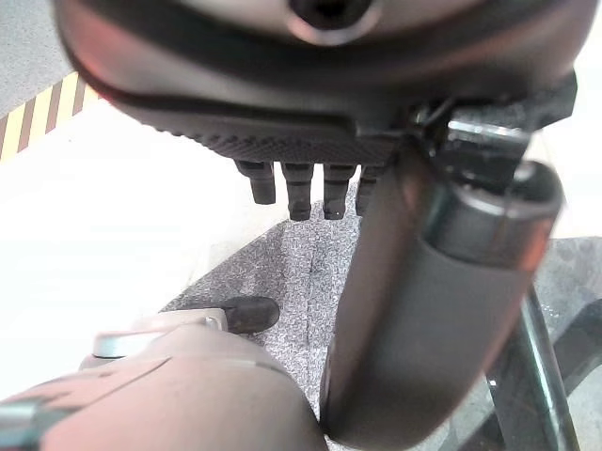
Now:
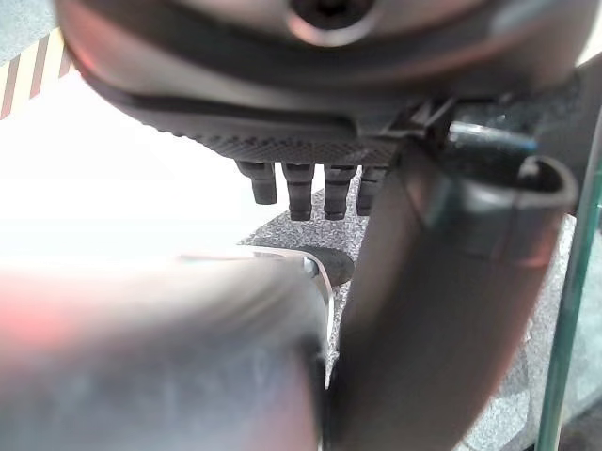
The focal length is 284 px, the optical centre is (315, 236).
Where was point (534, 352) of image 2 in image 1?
hidden
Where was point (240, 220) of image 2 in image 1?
[169, 282]
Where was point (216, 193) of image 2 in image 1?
[144, 260]
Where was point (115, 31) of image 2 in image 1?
on the gripper
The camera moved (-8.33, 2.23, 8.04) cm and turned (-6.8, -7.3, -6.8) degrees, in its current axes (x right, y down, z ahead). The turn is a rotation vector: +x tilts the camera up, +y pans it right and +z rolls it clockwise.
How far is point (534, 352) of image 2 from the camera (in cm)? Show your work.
Match in image 1: hidden, so can't triangulate
Estimated depth ≈ 55.9 cm
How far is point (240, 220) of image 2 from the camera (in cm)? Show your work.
Match in image 1: (169, 282)
Lens distortion: small
With the camera's turn undone = (169, 282) rotated by (6.8, 7.3, 6.8) degrees = (211, 232)
Shift in x = 211 − 240 = -29 px
Pixels from centre = 211 − 315 = -104 px
Depth = (focal length × move right − pixels from centre × move ahead) ÷ shift = (284 × (-8.33) − (-104) × 8.04) ÷ (-29) = (-2365.72 − (-836.16)) ÷ (-29) = -1529.56 ÷ (-29) = 52.7 cm
